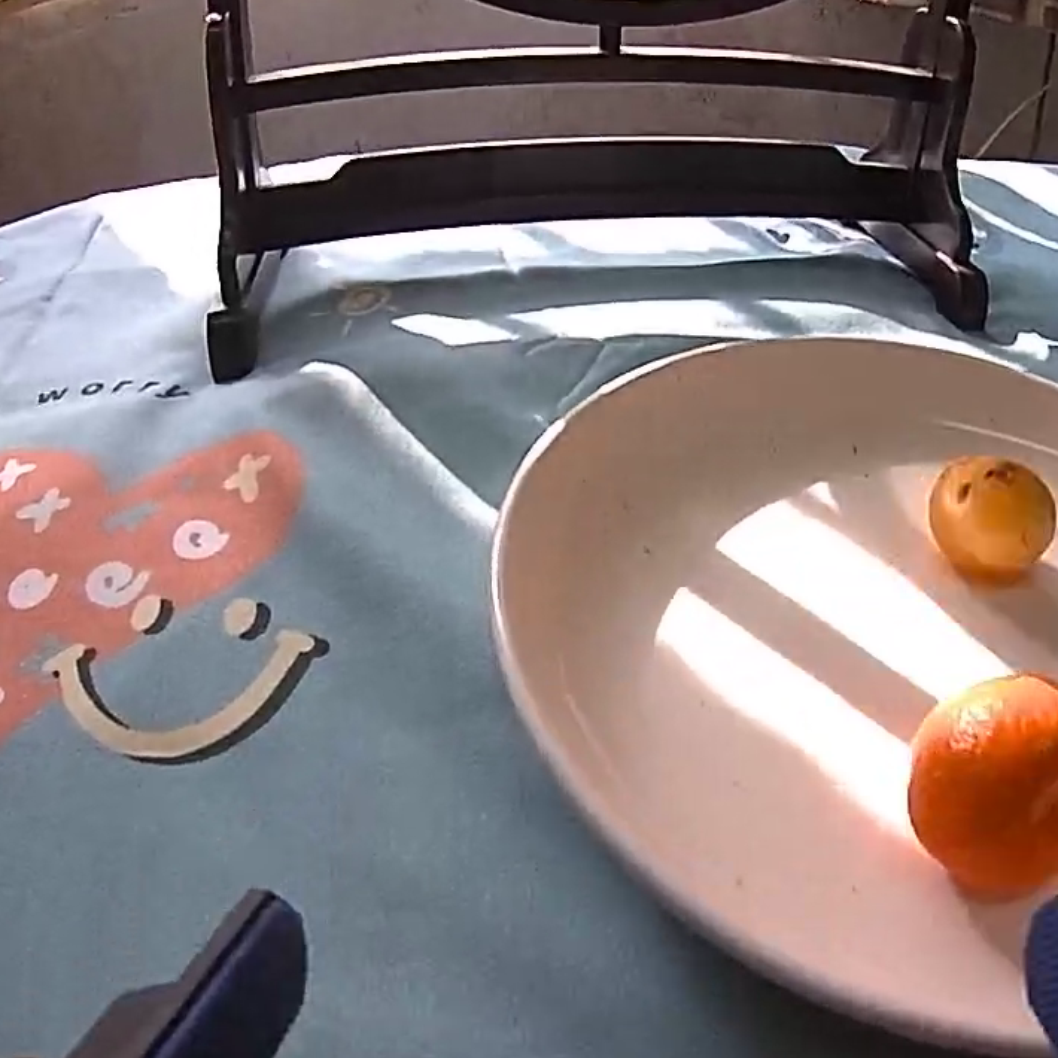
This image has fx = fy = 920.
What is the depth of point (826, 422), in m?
0.308
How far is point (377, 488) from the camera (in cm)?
27.8
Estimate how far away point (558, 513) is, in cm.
24.1
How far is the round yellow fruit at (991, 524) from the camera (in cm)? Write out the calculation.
True size: about 3.9 cm
Edges: (991, 456), (991, 586)
Size in pixels = 586 - 456 = 130 px
Distance = focal length * true size / size in pixels = 920 * 3.9 / 130 = 27.6 cm
